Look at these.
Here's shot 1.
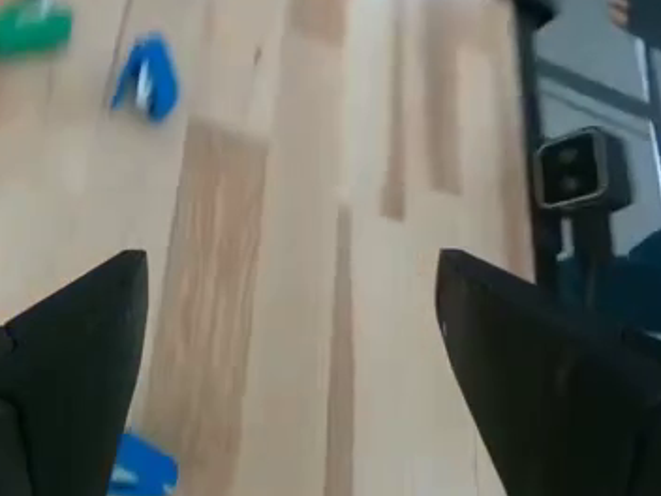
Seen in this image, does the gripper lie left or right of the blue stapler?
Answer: Right
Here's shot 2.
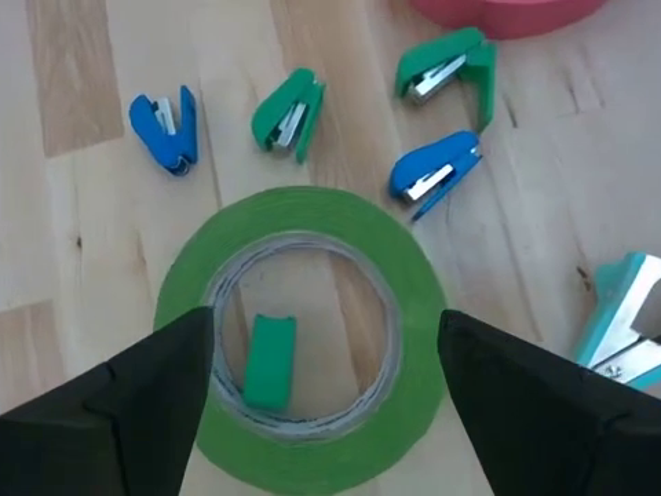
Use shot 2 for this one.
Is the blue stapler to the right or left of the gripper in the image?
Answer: Left
